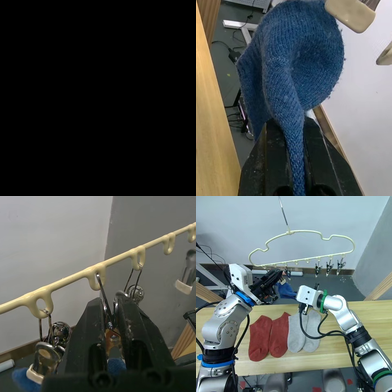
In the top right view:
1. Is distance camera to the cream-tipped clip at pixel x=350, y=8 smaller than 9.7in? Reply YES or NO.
YES
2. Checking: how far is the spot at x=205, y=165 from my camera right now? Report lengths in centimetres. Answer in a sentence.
Along the camera's viewing axis, the spot at x=205, y=165 is 21.1cm out.
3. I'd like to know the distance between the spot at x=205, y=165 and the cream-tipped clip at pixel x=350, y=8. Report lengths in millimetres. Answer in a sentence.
A straight line from the spot at x=205, y=165 to the cream-tipped clip at pixel x=350, y=8 would be 196mm long.
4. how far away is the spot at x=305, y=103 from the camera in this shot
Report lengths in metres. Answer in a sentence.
The spot at x=305, y=103 sits 0.110m from the camera.
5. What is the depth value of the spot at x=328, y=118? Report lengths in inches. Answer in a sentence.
The depth of the spot at x=328, y=118 is 44.7in.
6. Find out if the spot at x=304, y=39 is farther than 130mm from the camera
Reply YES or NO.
NO
